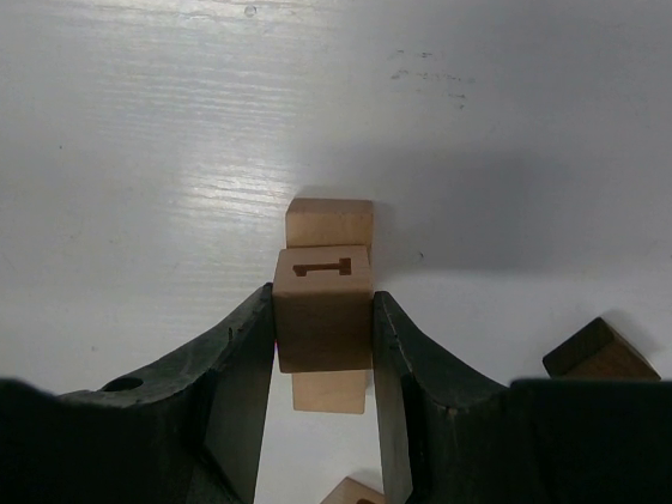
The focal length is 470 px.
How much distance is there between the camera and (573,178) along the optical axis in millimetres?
162

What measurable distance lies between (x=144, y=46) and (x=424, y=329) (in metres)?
0.146

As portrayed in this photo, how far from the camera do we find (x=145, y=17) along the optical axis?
0.149m

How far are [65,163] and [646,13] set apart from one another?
0.200 m

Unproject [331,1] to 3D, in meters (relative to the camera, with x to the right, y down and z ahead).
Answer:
(-0.002, -0.077, 0.143)

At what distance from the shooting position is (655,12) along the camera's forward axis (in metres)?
0.138

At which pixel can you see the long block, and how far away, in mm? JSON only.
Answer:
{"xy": [330, 222], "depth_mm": 159}

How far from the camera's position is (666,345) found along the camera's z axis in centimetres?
18.8

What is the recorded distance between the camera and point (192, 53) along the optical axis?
0.500 feet

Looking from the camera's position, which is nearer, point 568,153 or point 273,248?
point 568,153

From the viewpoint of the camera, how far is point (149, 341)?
0.672 ft

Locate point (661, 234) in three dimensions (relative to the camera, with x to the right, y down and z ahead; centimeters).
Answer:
(11.9, -0.7, 16.8)

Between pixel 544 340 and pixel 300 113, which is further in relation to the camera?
pixel 544 340

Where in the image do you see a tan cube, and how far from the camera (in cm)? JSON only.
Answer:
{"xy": [324, 305], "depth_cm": 13.8}

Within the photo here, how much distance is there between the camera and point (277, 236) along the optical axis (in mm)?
179

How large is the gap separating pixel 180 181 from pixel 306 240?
53mm

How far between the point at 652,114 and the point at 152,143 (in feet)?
0.557

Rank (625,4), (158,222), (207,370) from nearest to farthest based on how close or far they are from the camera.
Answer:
(207,370) → (625,4) → (158,222)

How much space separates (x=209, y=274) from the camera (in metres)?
0.188
